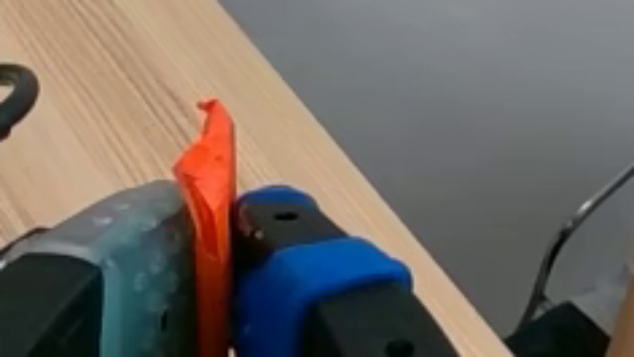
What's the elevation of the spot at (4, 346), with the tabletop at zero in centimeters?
About 34.7 centimeters
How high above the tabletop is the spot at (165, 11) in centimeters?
About 0.0 centimeters
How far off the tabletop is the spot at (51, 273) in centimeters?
About 34.2 centimeters
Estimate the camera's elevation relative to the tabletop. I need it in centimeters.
About 42.3 centimeters
